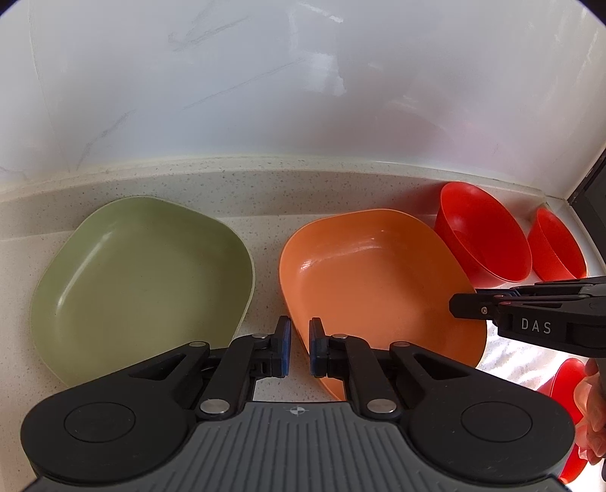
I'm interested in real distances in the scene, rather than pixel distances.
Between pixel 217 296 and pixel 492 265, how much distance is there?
25.5cm

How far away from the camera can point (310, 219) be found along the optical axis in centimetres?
23.2

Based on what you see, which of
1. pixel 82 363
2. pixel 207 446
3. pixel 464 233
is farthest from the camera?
pixel 464 233

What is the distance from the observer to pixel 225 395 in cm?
6.2

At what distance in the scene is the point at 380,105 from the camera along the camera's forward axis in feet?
0.671

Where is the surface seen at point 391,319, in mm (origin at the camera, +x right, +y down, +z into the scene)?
(64, 44, 189)

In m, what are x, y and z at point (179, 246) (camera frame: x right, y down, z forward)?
(-0.091, -0.008, 0.193)

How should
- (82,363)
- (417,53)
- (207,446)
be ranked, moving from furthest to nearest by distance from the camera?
1. (417,53)
2. (82,363)
3. (207,446)

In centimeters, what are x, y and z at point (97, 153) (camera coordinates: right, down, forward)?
(-16.8, -8.5, 17.2)

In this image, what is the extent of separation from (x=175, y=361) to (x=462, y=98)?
0.986 feet

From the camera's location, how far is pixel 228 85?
17.0 cm

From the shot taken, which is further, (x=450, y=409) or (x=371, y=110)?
(x=371, y=110)

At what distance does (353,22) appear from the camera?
14.3cm

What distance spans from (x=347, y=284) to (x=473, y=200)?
168 millimetres

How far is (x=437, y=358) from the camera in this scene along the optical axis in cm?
8.0

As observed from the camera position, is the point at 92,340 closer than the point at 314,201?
Yes

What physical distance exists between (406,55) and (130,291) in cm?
27.4

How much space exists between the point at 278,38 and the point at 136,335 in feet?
0.718

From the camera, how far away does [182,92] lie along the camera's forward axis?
0.164 metres

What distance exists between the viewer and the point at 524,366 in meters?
0.180

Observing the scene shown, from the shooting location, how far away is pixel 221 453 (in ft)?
0.141

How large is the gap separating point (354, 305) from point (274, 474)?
0.158 m
